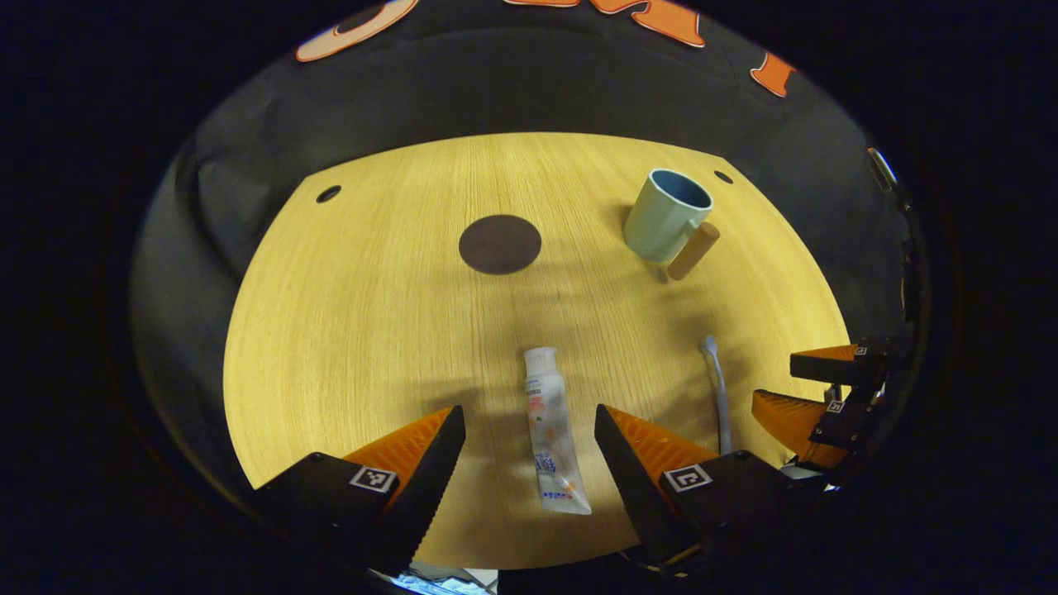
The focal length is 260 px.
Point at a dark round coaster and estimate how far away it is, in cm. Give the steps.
Position in the image: (501, 236)
Edges: (459, 244), (540, 244)
Apparent size = 540 - 459 = 81 px
Actual size ≈ 8.9 cm
Distance = focal length * actual size / apparent size = 260 * 8.9 / 81 = 28.6 cm
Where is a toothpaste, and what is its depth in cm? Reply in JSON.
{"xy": [541, 389], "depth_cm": 18.6}
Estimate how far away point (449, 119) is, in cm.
33.3
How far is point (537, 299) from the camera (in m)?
0.245
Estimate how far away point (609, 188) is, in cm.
33.4
